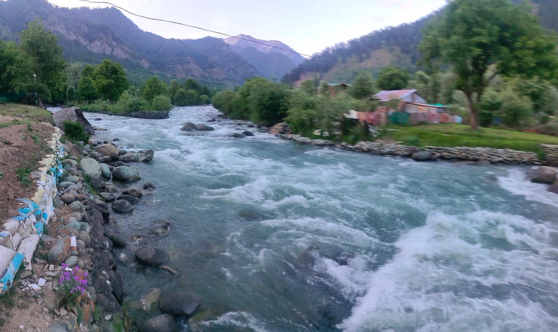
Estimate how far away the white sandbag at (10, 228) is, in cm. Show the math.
Edge pixels: (15, 219), (7, 231)
True size ≈ 23.2 cm
Apparent size = √((15 - 7)² + (231 - 219)²) = 14 px
Focal length ≈ 330 px
Depth = focal length · true size / apparent size = 330 · 23.2 / 14 = 546.9 cm
